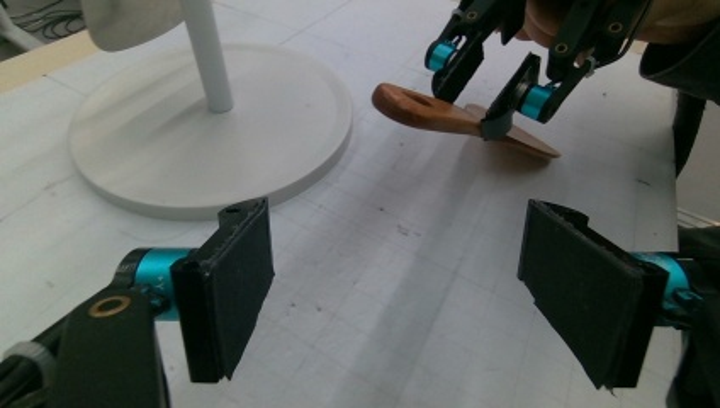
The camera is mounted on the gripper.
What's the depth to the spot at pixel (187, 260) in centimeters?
7.1 centimetres
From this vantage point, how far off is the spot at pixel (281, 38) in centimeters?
38.8 centimetres
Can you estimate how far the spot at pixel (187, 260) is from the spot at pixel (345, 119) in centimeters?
23.3 centimetres
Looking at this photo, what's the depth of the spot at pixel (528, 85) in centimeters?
17.4 centimetres
